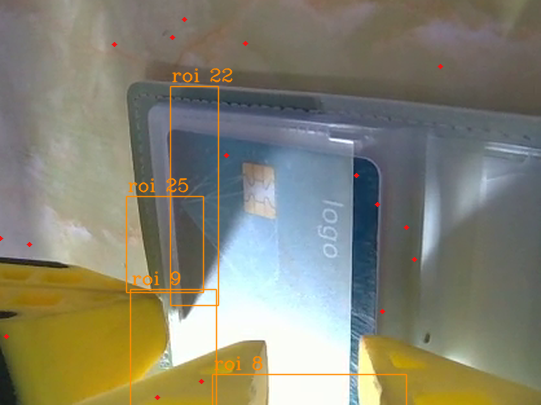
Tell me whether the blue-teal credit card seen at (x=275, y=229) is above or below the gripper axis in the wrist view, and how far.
Up by 18 mm.

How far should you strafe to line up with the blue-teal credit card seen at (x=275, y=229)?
Left by 8 mm.

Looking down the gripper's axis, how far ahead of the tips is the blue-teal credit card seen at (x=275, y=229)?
17 mm.

